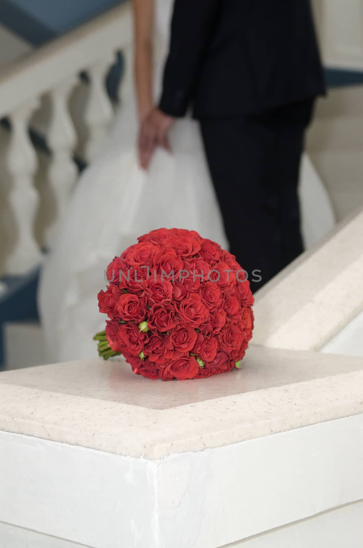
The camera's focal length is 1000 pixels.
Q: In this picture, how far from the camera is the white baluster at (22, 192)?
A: 342.0 cm
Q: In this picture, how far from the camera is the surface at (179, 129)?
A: 290.3 cm
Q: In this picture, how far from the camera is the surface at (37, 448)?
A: 162.1 cm
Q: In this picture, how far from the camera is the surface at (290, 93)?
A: 258.7 cm
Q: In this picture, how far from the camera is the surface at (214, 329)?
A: 176.7 cm
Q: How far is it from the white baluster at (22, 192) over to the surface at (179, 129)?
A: 75.7 cm
